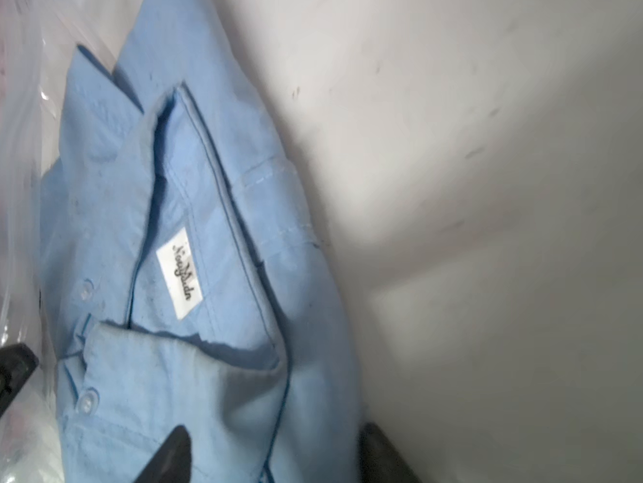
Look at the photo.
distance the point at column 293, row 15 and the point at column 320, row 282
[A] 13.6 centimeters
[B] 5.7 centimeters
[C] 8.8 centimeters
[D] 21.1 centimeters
C
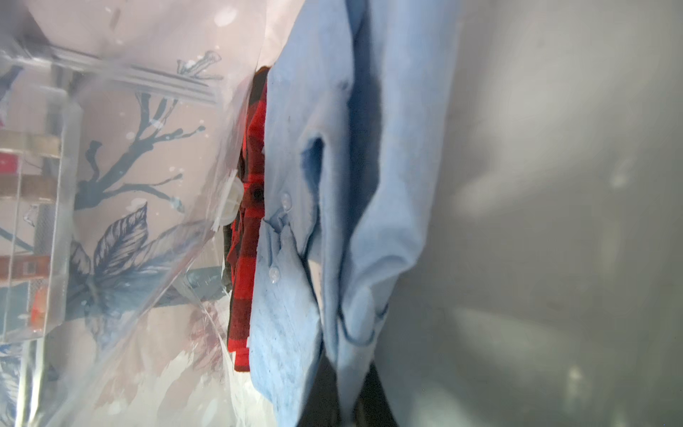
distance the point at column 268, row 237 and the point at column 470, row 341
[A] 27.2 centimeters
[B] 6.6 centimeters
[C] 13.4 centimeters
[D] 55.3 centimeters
C
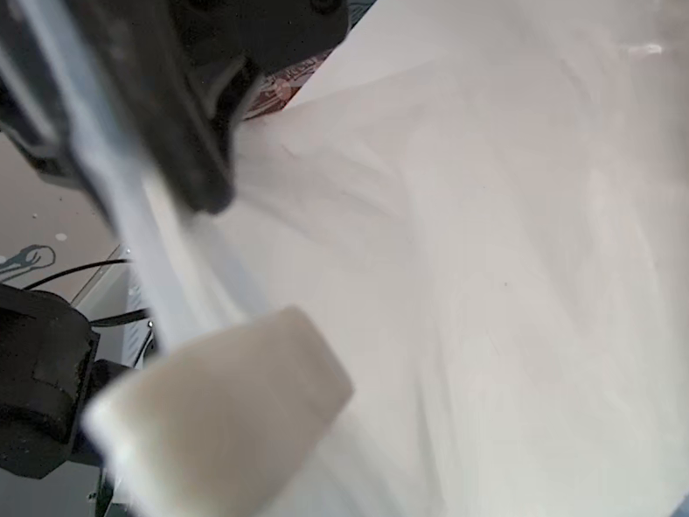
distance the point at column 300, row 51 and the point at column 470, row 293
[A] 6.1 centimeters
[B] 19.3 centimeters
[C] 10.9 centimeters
B
